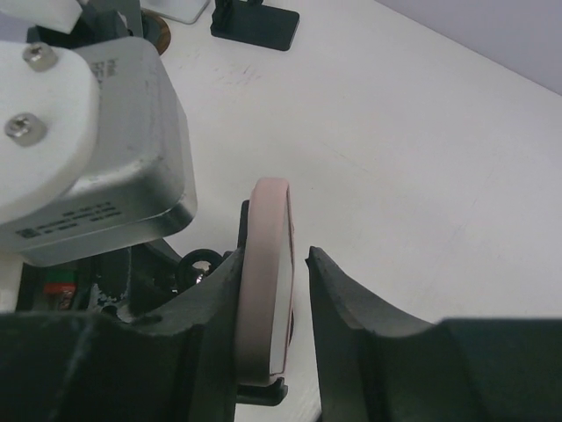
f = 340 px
Which of the spot at pixel (451, 192) and the spot at pixel (20, 109) is at the front, depth-wise?
The spot at pixel (20, 109)
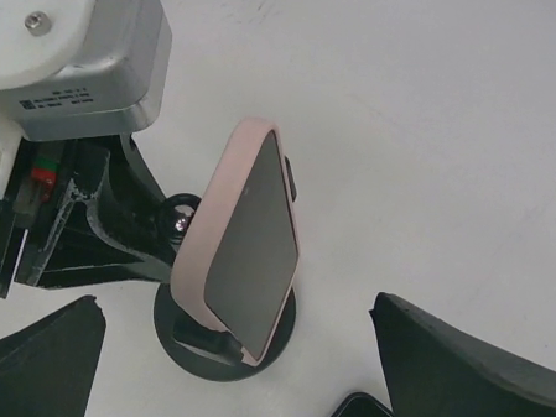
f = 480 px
Which of the spot at pixel (27, 137) and the spot at pixel (197, 292) is at the front, depth-wise?
The spot at pixel (27, 137)
